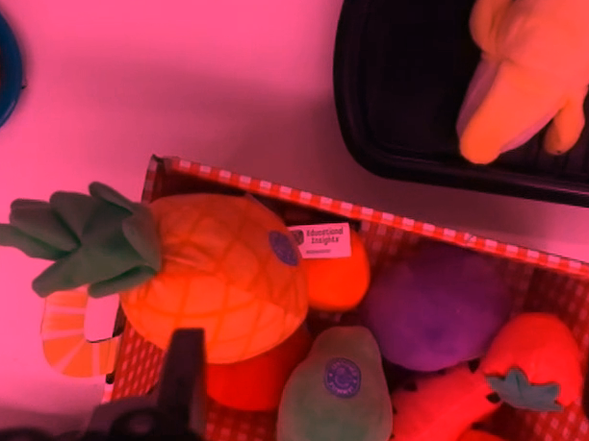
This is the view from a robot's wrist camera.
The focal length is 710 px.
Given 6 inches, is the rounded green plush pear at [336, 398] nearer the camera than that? no
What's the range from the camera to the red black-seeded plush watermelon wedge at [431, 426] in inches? 16.1 inches
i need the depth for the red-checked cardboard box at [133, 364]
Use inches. 15.9 inches
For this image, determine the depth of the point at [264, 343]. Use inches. 13.5 inches
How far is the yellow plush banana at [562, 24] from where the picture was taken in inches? 14.8 inches
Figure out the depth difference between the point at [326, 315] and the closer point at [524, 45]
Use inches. 2.9 inches
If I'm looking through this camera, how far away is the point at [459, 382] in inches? 16.7 inches
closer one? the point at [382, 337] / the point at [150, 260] the point at [150, 260]
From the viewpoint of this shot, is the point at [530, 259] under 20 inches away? yes
